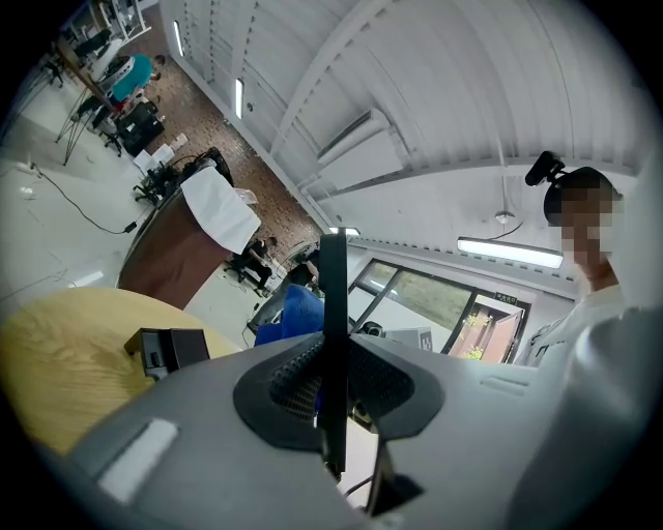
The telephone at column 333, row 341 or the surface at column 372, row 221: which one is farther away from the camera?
I'd go with the surface at column 372, row 221.
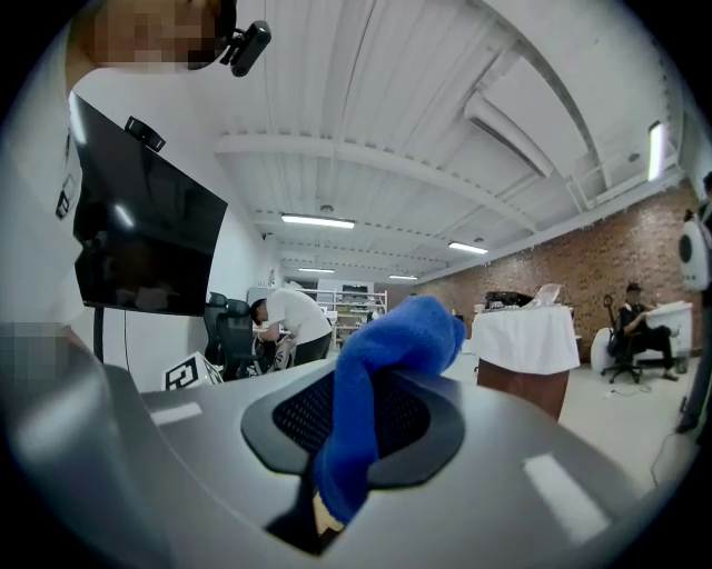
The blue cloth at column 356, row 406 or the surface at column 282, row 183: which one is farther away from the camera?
I'd go with the surface at column 282, row 183.
